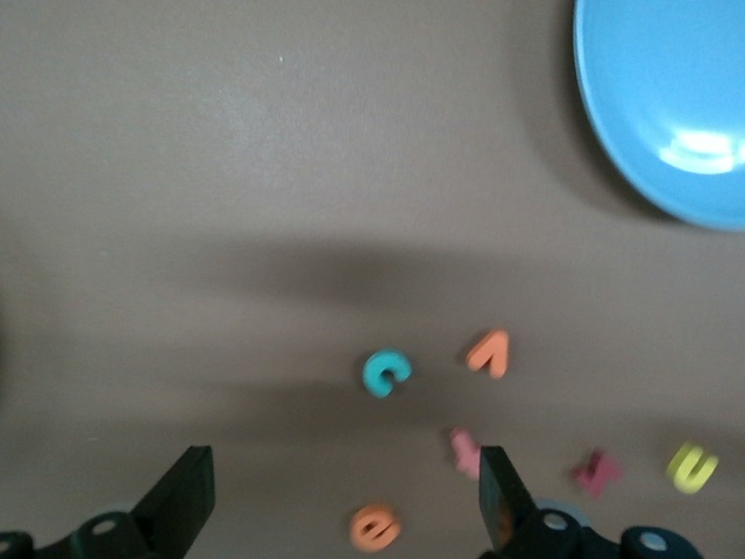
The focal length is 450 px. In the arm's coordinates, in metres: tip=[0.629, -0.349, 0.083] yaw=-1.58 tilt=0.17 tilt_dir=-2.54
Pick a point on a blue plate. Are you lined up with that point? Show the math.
Blue plate: at (660, 63)
Where the gripper would land: (341, 359)
Error right in the image ≈ 0.174 m
Error up in the image ≈ 0.156 m
Image right, in the arm's axes = (cos(yaw), sin(yaw)) = (cos(-1.58), sin(-1.58)) = (-0.009, -1.000)
Image up, in the arm's axes = (-sin(yaw), cos(yaw)) = (1.000, -0.009)
Move = error right * image right + error up * image up = 0.174 * (-0.009, -1.000) + 0.156 * (1.000, -0.009) = (0.154, -0.175) m
Target = tip + move = (0.629, -0.349) + (0.154, -0.175) = (0.783, -0.524) m
Length of the move = sqrt(0.154^2 + (-0.175)^2) = 0.233 m
Lined up (within 0.02 m)? 0.233 >= 0.02, so no
